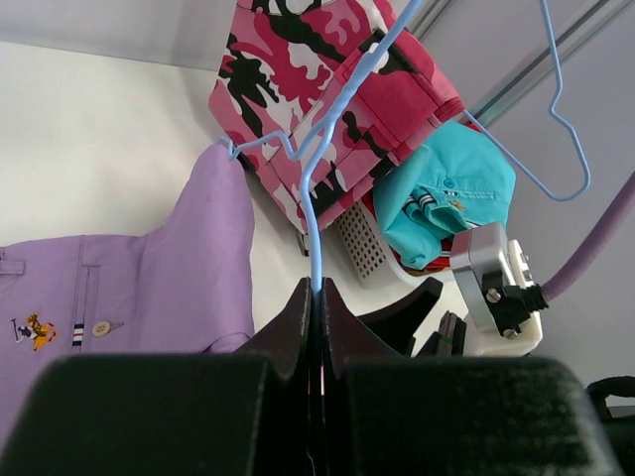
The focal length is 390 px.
> Which is at less depth: point (194, 41) or point (50, 84)?
point (50, 84)
> Quick one: depth of point (466, 143)? (Unit: millimeters)
591
> What's the depth to point (54, 297)? (Unit: millimeters)
353
> How far back from the lens is point (610, 125)? (Unit: millimeters)
613
> Is point (156, 246) at less than 200 mm from the camera?
No.
